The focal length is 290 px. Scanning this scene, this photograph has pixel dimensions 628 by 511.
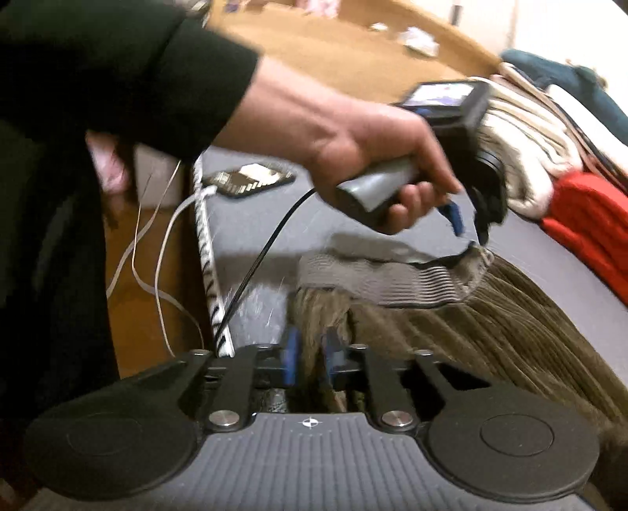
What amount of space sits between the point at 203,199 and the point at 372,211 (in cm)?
28.5

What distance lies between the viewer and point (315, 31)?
2.458 ft

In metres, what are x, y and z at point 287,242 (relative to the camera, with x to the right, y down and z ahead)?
(-0.031, -0.028, 0.370)

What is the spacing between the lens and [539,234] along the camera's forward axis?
70.3 centimetres

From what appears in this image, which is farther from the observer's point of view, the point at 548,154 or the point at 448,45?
the point at 448,45

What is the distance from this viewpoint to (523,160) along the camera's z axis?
74.7 cm

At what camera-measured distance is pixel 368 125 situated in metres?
0.18

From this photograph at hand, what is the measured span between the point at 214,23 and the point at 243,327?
2.986 feet

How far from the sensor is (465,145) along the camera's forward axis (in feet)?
0.68

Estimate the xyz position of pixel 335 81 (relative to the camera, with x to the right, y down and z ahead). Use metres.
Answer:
(0.082, -0.638, 0.883)

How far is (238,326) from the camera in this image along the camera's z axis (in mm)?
244

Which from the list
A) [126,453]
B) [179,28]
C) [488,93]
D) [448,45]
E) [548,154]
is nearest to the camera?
[126,453]

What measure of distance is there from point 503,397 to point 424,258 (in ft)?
1.26

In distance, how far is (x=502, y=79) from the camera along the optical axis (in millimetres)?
823

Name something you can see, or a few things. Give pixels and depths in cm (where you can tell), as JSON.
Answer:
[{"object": "dark phone", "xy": [251, 181], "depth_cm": 45.2}, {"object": "black sleeve", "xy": [117, 70]}]

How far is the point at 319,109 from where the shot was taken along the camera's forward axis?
17.3 centimetres

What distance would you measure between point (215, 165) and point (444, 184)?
1.387 feet

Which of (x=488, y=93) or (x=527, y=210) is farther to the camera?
(x=527, y=210)
